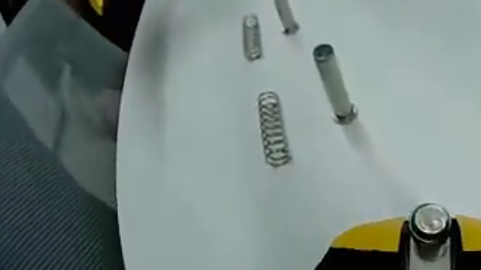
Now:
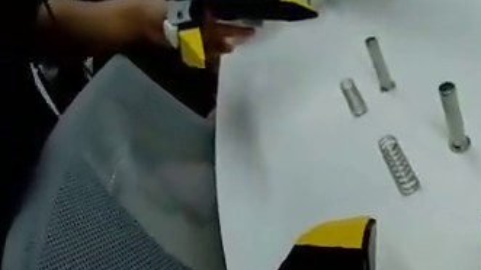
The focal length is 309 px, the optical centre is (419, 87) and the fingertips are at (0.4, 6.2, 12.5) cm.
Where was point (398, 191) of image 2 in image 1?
[266, 160]
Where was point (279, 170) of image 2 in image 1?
[169, 112]
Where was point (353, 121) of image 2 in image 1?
[245, 65]
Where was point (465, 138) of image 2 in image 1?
[352, 108]
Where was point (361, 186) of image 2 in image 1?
[234, 146]
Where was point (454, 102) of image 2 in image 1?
[333, 69]
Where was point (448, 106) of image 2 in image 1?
[325, 73]
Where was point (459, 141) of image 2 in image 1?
[343, 111]
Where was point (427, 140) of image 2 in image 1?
[314, 102]
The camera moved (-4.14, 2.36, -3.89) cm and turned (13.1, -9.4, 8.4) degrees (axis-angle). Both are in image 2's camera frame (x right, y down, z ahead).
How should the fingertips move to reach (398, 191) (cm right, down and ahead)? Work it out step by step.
Match in image 1: (266, 160)
Lens distortion: too large to triangulate
Depth by eye ≈ 21.4 cm
Right of the camera ≈ -1.5 cm
Down from the camera ≈ 7.5 cm
From the fingertips = (right, down, depth) - fingertips = (-1.5, 7.5, 21.4) - (0.4, 6.2, 12.5) = (-1.9, 1.3, 8.9) cm
Between the fingers? no
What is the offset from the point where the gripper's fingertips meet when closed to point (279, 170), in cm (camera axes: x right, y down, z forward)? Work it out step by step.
Match in image 1: (169, 112)
Lens distortion: too large to triangulate
Depth by eye ≈ 25.7 cm
Right of the camera ≈ -12.9 cm
Down from the camera ≈ 7.7 cm
From the fingertips = (right, down, depth) - fingertips = (-12.9, 7.7, 25.7) - (0.4, 6.2, 12.5) = (-13.3, 1.5, 13.2) cm
Between the fingers? no
